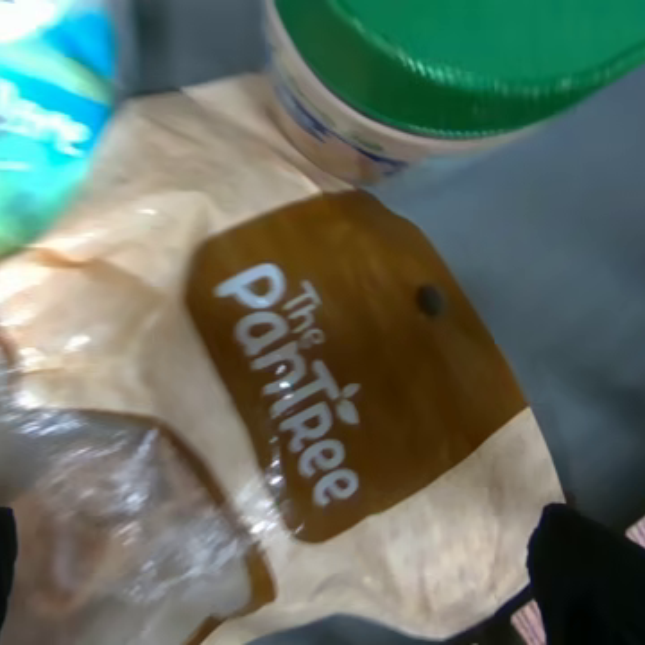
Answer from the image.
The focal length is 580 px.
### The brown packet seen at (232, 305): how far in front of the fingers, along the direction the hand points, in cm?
4.4

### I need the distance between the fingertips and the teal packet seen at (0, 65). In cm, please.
10.9

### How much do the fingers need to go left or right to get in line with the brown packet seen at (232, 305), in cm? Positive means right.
-0.7

